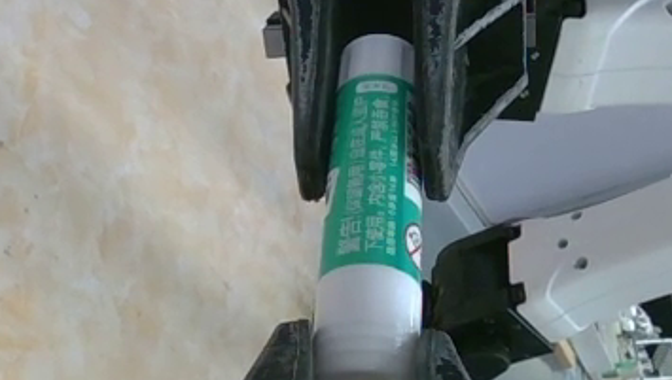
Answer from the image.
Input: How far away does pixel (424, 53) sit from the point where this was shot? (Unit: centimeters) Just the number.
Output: 17.0
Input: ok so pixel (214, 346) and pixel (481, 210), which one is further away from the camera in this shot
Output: pixel (481, 210)
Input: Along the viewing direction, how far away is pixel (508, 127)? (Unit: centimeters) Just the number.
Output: 84.2
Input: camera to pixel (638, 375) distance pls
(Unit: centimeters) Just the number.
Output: 297.6
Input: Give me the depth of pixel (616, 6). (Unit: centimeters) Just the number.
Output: 32.4
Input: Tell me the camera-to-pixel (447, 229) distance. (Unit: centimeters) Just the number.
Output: 81.4
